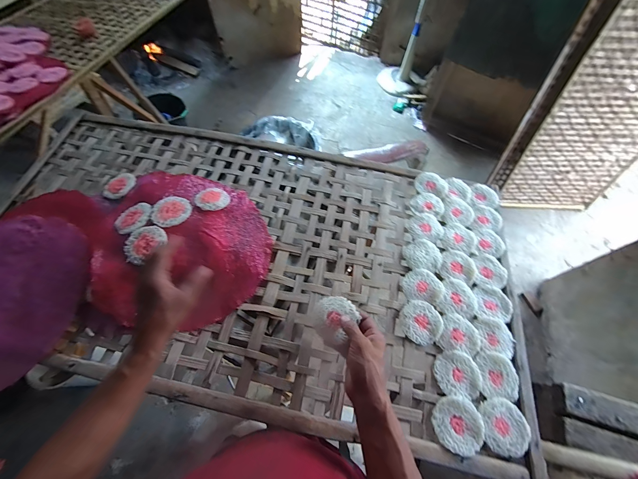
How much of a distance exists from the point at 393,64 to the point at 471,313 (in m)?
2.346

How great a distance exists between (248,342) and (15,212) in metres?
0.659

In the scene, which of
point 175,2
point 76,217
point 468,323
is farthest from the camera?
point 175,2

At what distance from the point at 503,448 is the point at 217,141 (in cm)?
86.8

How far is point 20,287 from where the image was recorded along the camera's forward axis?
21.56 inches

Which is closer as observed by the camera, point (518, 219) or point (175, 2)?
point (175, 2)

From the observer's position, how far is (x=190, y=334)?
0.504 meters

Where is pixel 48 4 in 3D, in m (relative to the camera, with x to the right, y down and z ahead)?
(-1.035, -0.898, 1.044)

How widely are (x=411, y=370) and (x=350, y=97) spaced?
81.91 inches

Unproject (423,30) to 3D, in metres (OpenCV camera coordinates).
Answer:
(0.694, -1.392, 1.821)

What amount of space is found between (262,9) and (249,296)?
2261mm

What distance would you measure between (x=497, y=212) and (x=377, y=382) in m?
0.506

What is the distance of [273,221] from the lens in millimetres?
620

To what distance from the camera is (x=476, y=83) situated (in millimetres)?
1619

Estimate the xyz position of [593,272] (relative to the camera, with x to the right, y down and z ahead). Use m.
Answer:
(1.166, 0.139, 1.161)

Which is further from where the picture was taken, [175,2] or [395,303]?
[175,2]

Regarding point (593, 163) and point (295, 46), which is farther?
point (295, 46)

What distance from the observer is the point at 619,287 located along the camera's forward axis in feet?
3.415

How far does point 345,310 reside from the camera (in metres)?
0.457

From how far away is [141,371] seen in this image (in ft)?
1.238

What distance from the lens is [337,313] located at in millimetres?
454

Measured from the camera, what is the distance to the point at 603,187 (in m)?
1.515

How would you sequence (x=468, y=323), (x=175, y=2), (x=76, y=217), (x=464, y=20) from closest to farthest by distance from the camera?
(x=468, y=323)
(x=76, y=217)
(x=175, y=2)
(x=464, y=20)
